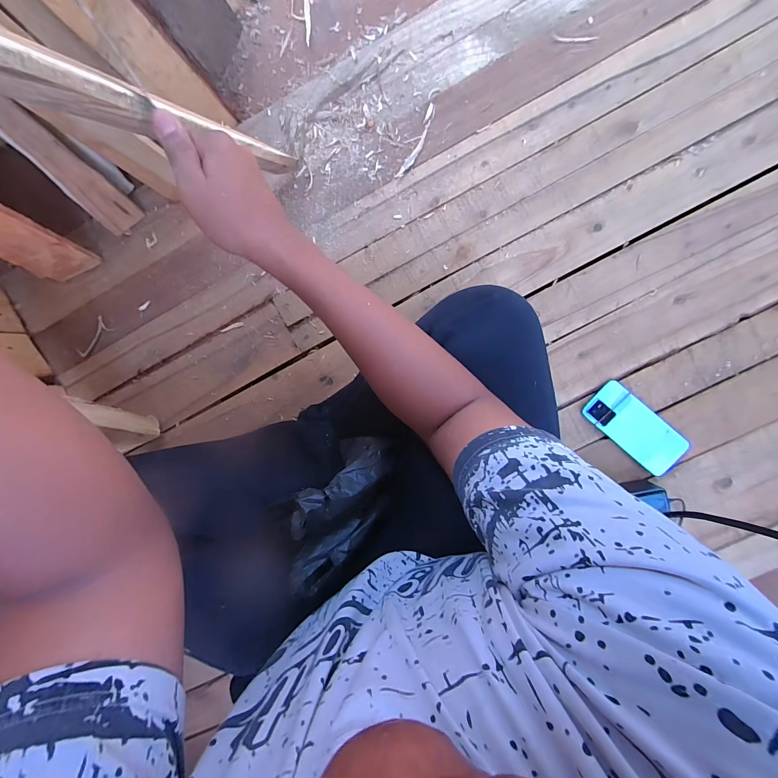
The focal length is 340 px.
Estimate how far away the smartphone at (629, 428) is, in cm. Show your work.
Edges: (595, 393), (678, 464)
Physical size across the line of sight ≈ 17.6 cm
Apparent size = √((678 - 595)² + (464 - 393)²) = 109 px
Distance = focal length · physical size / apparent size = 340 · 17.6 / 109 = 54.9 cm
